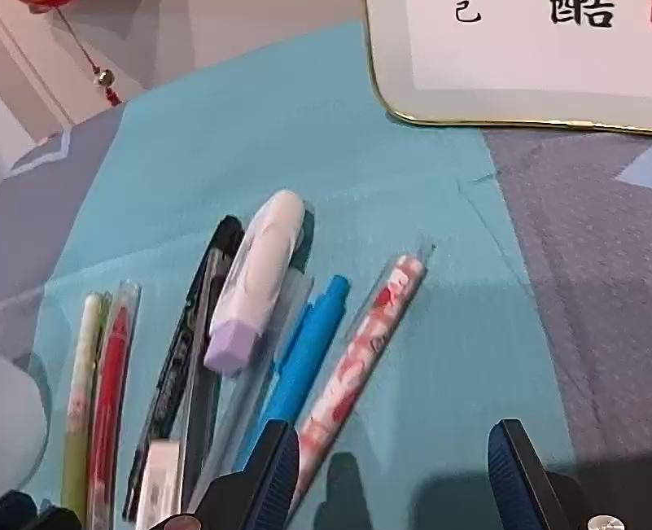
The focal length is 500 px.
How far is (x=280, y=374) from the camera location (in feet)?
0.570

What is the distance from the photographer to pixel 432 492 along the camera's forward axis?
135mm

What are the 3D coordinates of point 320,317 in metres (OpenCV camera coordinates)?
(-0.002, 0.019, 0.180)

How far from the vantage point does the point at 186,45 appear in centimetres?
56.6

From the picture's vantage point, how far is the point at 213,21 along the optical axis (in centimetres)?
54.0

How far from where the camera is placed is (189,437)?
16.8 centimetres

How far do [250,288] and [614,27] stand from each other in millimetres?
183

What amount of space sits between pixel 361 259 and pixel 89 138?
0.300 m

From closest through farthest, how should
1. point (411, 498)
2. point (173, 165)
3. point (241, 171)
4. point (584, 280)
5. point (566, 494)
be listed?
point (566, 494), point (411, 498), point (584, 280), point (241, 171), point (173, 165)

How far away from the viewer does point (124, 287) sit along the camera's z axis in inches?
9.47

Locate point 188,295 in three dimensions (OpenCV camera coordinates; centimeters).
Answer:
(-5.9, 1.2, 21.0)

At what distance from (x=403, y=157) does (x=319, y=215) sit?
1.86 inches

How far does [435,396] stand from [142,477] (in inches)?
4.40

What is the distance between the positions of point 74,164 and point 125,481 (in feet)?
0.910

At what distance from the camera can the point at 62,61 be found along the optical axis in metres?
0.579

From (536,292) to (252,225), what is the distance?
117 mm

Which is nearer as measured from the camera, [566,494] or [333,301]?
[566,494]

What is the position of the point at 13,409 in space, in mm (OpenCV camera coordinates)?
(-147, 62, 192)

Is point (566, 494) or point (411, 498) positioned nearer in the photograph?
point (566, 494)

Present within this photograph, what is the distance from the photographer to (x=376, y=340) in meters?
0.167

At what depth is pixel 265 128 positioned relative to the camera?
281mm

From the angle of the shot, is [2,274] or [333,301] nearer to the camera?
[333,301]

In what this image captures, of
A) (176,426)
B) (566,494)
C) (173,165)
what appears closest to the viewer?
(566,494)
